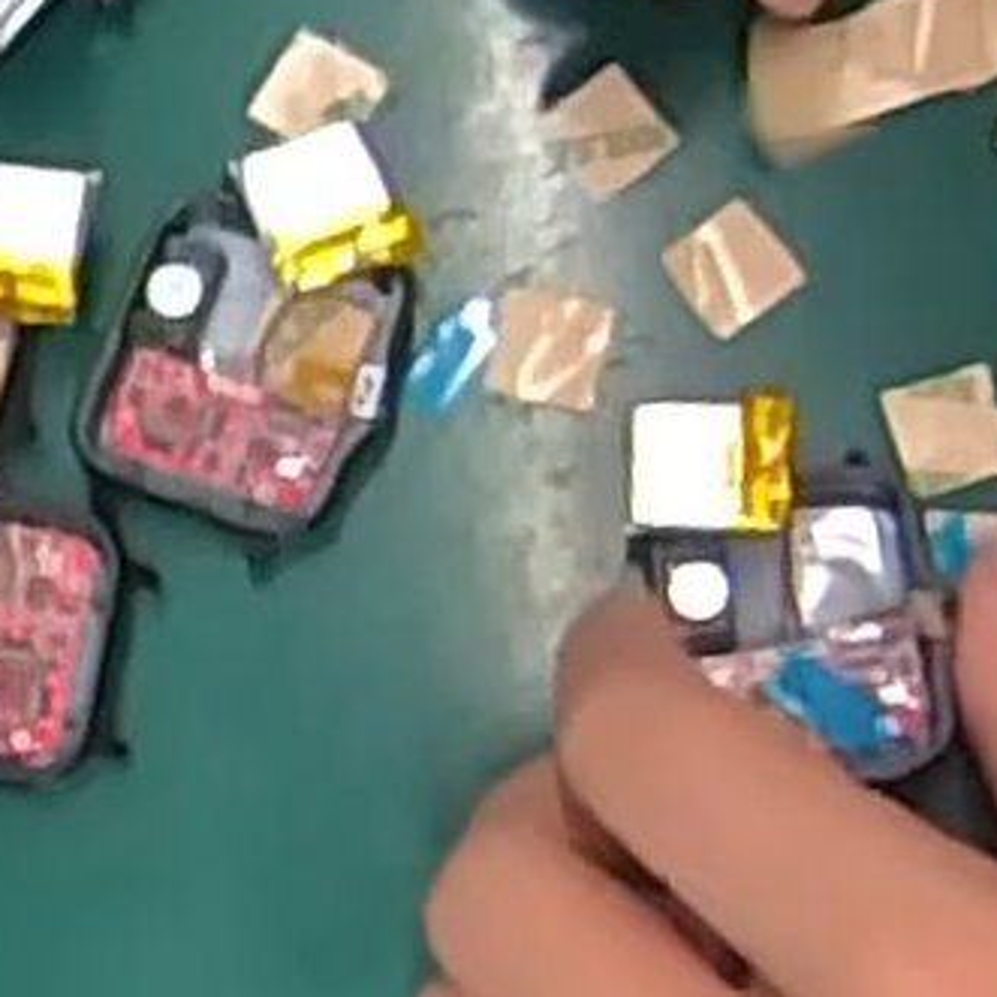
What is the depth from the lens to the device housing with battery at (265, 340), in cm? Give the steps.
Edge pixels: (355, 125), (192, 514)
Actual size across the view ≈ 5.7 cm
Size in pixels = sqrt((355 - 192)^2 + (514 - 125)^2) = 422 px
Focal length ≈ 2380 px
Distance from the camera = focal length * actual size / size in pixels = 2380 * 5.7 / 422 = 32.1 cm
